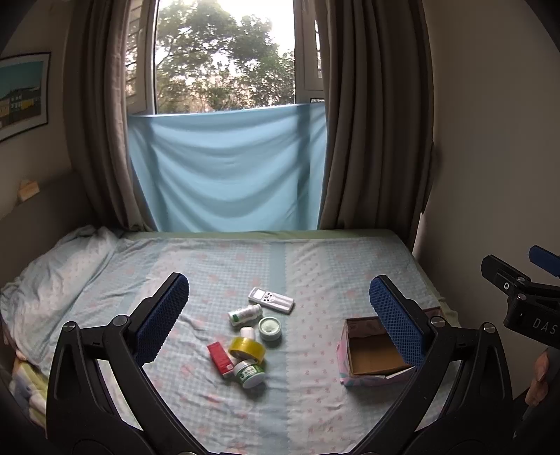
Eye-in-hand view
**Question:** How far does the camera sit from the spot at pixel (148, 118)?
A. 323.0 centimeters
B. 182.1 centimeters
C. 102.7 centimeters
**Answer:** C

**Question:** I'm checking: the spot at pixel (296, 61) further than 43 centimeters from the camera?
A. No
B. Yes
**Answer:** B

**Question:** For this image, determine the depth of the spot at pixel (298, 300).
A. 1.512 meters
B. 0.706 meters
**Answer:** B

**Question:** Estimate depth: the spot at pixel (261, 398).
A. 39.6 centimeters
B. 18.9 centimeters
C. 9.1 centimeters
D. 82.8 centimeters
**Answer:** A

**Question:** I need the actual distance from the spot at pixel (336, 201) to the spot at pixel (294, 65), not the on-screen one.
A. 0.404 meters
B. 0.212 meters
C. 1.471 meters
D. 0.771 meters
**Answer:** D

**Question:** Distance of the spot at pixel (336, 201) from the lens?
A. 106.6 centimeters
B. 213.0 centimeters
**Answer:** A

